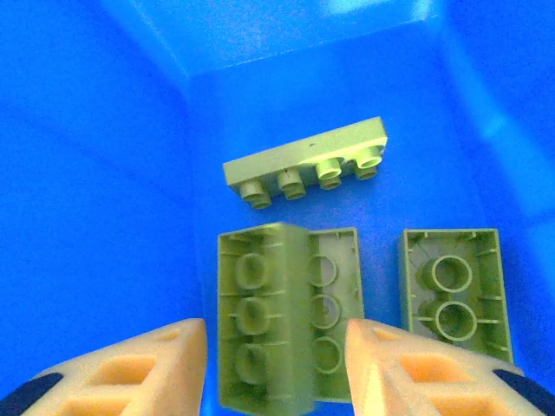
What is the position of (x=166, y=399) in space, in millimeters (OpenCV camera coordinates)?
(-19, 35, 62)

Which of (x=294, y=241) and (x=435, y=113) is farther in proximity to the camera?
(x=435, y=113)

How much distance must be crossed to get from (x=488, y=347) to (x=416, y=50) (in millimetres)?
135

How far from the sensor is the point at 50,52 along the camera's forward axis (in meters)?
0.098

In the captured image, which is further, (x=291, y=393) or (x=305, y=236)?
(x=305, y=236)

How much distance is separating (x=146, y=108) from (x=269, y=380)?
0.118m

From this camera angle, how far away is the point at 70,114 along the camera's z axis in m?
0.101

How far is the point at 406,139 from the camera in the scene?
15.6 centimetres

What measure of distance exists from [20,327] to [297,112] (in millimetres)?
140

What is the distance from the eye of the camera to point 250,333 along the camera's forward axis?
4.70 inches

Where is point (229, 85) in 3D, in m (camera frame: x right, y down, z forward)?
(-0.023, -0.067, 0.183)

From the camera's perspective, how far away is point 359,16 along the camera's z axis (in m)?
0.165

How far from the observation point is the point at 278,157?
0.442 ft

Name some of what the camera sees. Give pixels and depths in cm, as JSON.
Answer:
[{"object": "flat lime-green plate", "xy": [308, 163], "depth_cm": 13.4}, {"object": "small lime-green brick", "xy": [451, 290], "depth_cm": 11.9}, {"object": "large lime-green studded brick", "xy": [260, 286], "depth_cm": 12.2}]

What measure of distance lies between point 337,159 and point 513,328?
0.297 ft

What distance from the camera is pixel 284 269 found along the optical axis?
0.119 metres

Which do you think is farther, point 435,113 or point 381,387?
point 435,113

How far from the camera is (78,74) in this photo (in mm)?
107
